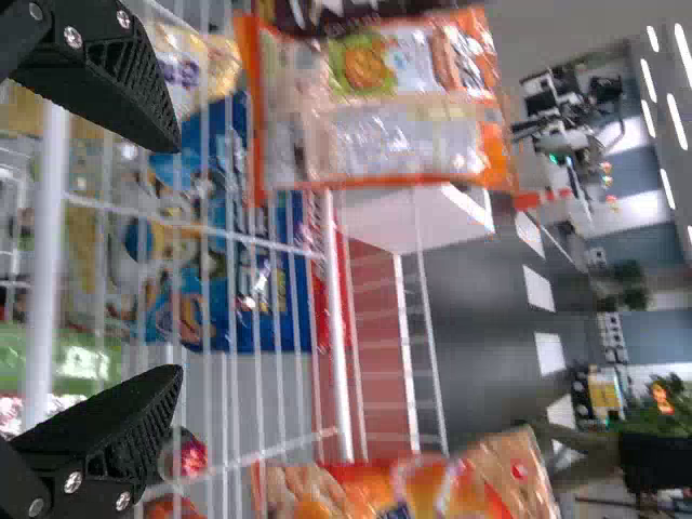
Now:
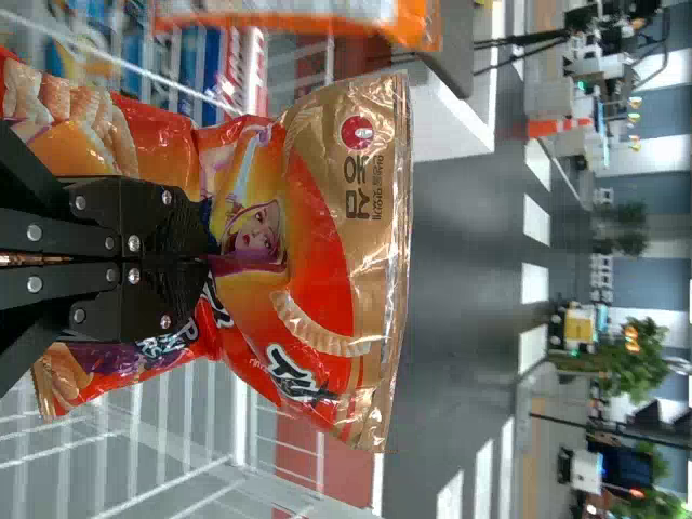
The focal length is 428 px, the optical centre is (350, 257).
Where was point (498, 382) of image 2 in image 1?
hidden
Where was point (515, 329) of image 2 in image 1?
[540, 403]
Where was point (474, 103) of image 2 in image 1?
[472, 192]
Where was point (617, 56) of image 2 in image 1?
[580, 129]
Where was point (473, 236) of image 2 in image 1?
[481, 313]
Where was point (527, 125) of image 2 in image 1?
[512, 201]
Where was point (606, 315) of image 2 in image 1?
[626, 375]
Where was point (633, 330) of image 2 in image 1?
[660, 389]
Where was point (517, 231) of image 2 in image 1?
[521, 303]
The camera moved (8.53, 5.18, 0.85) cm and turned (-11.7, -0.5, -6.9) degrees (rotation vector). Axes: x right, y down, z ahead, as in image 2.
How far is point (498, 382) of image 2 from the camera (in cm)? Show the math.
Match in image 1: hidden, so can't triangulate
Depth ~ 450.9 cm
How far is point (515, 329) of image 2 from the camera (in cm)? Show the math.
Match in image 1: (540, 403)
Lens distortion: small
Without the rotation = (540, 403) rotated by (11.7, 0.5, 6.9) degrees = (522, 332)
Disparity in x = 522 - 515 = 7 px, too small to triangulate
Depth ~ 497.7 cm
